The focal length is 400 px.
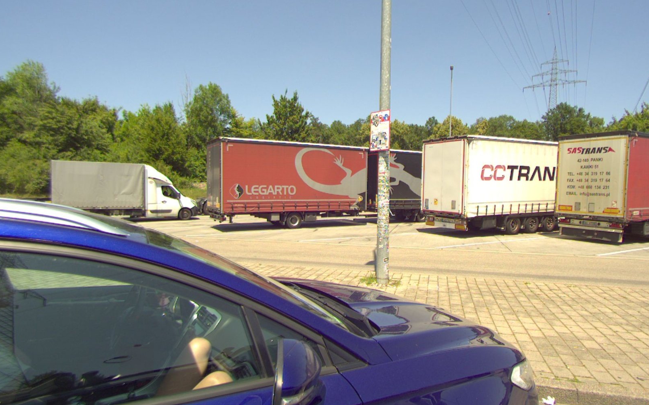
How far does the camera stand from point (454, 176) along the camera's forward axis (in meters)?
16.1

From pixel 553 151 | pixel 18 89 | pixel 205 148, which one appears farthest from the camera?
pixel 18 89

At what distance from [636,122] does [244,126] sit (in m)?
38.2

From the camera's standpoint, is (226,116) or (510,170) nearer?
(510,170)

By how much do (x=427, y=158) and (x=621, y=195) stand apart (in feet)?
23.5

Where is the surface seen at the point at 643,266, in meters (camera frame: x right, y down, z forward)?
(7.62, 1.48, 9.39)

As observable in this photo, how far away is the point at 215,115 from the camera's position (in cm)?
4150

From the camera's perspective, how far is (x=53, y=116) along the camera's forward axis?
3643 centimetres

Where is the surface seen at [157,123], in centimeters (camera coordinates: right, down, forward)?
(-1562, -717, 3765)

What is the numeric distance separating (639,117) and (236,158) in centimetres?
3946

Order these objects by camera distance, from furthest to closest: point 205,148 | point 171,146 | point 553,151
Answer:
point 171,146, point 205,148, point 553,151

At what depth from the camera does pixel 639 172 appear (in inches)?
578

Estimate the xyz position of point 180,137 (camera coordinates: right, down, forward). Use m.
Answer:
(-13.66, -5.92, 38.09)

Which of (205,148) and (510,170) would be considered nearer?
(510,170)

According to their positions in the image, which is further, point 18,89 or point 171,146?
point 18,89

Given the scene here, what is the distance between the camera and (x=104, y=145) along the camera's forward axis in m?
38.9

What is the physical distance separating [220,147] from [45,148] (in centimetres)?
2775

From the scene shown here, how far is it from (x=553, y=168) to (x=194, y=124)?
3426cm

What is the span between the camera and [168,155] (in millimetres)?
37090

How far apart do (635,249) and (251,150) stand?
1486 cm

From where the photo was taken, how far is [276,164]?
18619 mm

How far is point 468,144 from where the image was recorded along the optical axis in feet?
51.0

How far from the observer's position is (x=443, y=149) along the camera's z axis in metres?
16.6
